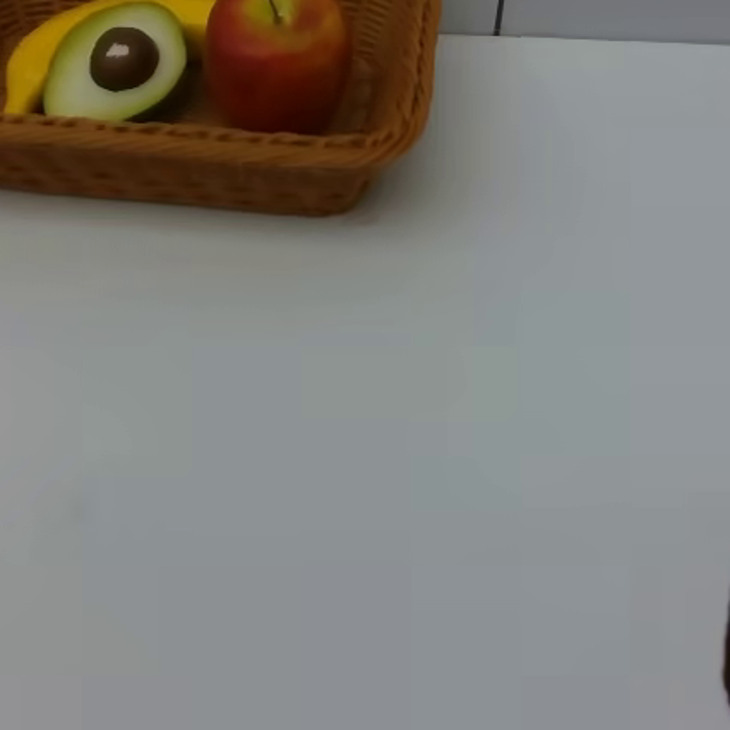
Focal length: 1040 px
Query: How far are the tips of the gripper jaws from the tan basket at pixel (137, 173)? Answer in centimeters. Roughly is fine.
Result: About 44 centimetres from the tan basket.
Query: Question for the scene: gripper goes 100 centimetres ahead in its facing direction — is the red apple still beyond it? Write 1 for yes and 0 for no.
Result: 0
